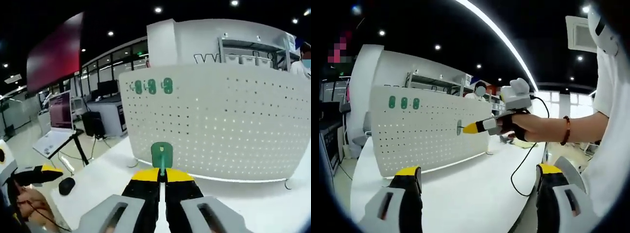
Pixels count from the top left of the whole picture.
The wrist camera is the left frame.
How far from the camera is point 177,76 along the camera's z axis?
283 mm

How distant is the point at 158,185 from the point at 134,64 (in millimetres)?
4048

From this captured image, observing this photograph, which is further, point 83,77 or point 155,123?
point 83,77

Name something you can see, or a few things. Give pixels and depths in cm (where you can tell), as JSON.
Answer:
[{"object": "stand", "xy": [57, 138]}, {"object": "pegboard", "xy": [220, 127], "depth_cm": 26.8}, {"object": "masked person", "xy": [308, 62]}, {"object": "green hook", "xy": [161, 155], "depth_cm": 12.7}]

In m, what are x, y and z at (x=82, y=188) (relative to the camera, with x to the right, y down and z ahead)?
(-0.296, 0.284, 0.319)

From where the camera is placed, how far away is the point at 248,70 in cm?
18.7

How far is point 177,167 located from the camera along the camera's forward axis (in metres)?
0.390

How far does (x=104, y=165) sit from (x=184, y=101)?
449 mm

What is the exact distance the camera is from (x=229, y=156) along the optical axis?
0.276m

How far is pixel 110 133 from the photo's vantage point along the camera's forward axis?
7.936ft

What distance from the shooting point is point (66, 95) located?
529mm

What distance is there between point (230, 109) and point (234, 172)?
224 mm

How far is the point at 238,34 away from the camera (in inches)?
61.64

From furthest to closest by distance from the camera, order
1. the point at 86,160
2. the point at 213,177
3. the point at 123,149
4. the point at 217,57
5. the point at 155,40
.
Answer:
the point at 155,40
the point at 217,57
the point at 86,160
the point at 123,149
the point at 213,177

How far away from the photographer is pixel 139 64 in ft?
11.560

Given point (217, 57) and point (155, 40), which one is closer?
point (217, 57)

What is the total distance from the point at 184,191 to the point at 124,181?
39.0 cm

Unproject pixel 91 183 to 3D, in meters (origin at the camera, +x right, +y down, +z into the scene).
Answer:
(-0.260, 0.269, 0.352)
